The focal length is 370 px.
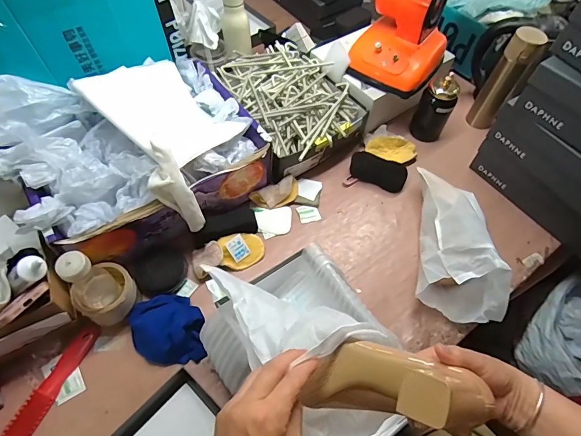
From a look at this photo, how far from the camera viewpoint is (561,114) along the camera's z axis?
0.637 m

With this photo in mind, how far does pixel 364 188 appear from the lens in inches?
32.79

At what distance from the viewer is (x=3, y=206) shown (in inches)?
27.05

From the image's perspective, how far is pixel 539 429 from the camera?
369mm

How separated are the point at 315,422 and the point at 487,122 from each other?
852 millimetres

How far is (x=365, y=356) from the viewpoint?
364 millimetres

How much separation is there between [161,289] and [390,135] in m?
0.611

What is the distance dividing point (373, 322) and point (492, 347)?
0.497 meters

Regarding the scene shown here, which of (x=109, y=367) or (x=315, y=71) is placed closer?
(x=109, y=367)

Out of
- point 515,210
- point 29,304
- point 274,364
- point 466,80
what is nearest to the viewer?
point 274,364

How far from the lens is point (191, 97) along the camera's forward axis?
0.745m

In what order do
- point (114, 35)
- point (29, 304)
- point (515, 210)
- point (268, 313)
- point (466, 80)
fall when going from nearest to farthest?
point (268, 313)
point (29, 304)
point (114, 35)
point (515, 210)
point (466, 80)

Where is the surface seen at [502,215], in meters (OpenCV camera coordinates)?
(0.453, -0.004, 0.790)

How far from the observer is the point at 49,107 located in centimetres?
65.1

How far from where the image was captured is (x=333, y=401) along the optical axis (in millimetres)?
362

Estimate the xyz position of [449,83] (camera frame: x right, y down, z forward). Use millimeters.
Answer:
(346, -292, 803)

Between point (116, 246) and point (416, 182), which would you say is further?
point (416, 182)

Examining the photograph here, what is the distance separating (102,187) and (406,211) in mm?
586

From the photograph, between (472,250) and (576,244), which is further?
(576,244)

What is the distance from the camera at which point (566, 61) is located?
61.4 cm

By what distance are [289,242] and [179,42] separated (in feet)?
1.519

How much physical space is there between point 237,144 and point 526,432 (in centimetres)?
59.2

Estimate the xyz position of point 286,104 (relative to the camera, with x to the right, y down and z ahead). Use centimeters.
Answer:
(-0.9, -25.0, 81.5)
